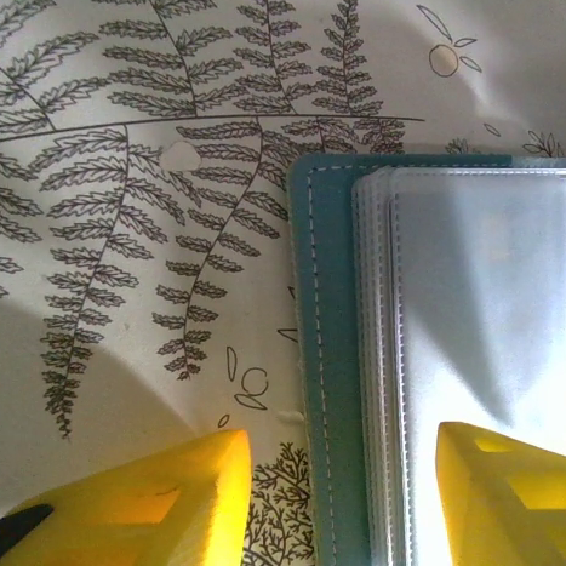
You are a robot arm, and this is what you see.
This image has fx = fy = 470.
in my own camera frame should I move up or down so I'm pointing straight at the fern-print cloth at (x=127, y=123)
Up.
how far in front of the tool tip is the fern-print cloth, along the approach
0.8 inches.
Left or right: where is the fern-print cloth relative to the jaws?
Left.
